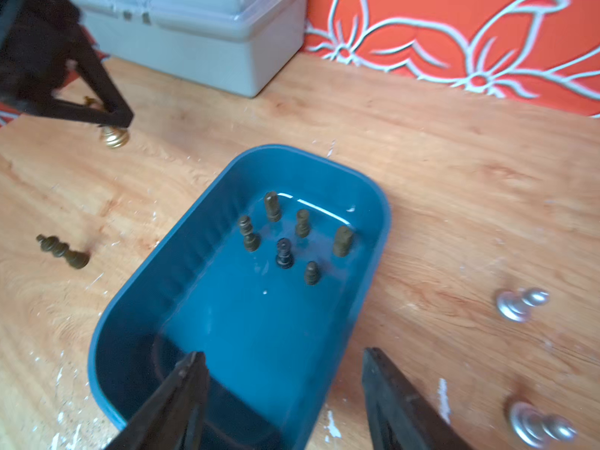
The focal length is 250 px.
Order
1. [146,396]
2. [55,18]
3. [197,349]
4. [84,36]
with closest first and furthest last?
[55,18] < [84,36] < [146,396] < [197,349]

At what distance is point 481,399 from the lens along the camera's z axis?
21.1cm

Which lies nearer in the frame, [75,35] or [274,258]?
[75,35]

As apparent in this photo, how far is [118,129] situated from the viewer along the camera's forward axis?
21.1 centimetres

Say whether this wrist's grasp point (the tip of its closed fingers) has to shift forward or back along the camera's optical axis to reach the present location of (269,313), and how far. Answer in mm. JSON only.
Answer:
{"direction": "forward", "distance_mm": 148}

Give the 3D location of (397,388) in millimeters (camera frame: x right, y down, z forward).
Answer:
(28, 44, 76)

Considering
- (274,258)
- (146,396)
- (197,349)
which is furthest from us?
(274,258)

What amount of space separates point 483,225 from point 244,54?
1.228 ft

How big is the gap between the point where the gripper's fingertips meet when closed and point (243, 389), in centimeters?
14.7

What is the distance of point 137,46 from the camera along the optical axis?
45.0cm

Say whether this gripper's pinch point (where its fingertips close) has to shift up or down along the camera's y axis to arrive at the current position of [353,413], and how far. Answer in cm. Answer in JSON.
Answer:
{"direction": "down", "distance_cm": 9.1}

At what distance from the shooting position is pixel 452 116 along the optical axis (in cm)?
38.8

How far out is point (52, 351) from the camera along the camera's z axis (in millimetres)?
230

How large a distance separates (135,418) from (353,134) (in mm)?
375

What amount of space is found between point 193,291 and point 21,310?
0.187 meters

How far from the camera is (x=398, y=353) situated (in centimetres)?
22.8

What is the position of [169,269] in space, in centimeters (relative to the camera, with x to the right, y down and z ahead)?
(-12.0, 3.8, 22.4)

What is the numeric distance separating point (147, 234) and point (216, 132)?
0.593ft

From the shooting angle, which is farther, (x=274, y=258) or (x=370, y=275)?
(x=274, y=258)

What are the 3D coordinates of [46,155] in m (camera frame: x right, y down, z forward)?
(-0.403, -0.102, 0.371)

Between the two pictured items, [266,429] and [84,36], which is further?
[266,429]

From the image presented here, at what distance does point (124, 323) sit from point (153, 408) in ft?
0.550

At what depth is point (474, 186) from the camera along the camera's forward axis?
32.0 cm

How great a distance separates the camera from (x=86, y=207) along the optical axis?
318 millimetres

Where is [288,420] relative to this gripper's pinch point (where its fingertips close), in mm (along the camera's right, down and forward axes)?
(-4, 96, 106)

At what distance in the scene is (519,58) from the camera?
390 mm

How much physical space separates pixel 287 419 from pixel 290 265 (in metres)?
0.122
